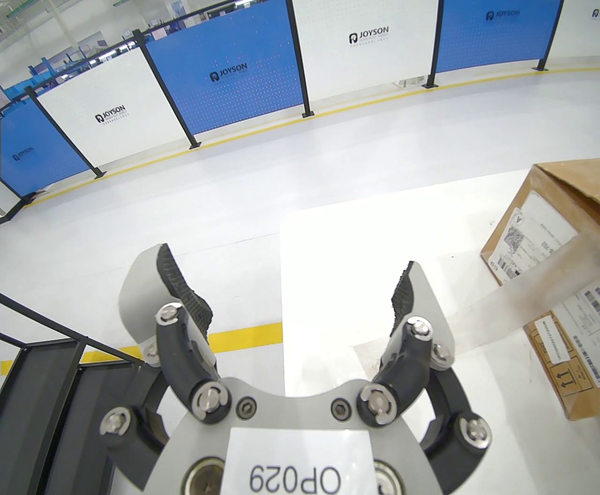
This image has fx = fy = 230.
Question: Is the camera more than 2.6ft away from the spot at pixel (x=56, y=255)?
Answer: yes

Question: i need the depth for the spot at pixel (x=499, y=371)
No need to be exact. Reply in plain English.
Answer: Relative to the camera, the spot at pixel (x=499, y=371) sits at a depth of 1ft.

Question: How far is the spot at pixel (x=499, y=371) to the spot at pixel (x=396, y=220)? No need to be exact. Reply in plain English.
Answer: The spot at pixel (x=499, y=371) and the spot at pixel (x=396, y=220) are 1ft apart.

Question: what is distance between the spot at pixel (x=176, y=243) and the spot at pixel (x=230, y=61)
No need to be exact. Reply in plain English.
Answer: The estimated distance from the spot at pixel (x=230, y=61) to the spot at pixel (x=176, y=243) is 6ft.

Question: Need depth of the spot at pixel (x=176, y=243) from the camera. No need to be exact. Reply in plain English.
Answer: The distance from the camera to the spot at pixel (x=176, y=243) is 5ft.

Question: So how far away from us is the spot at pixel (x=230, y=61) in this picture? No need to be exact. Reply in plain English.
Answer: The spot at pixel (x=230, y=61) lies at roughly 7ft from the camera.

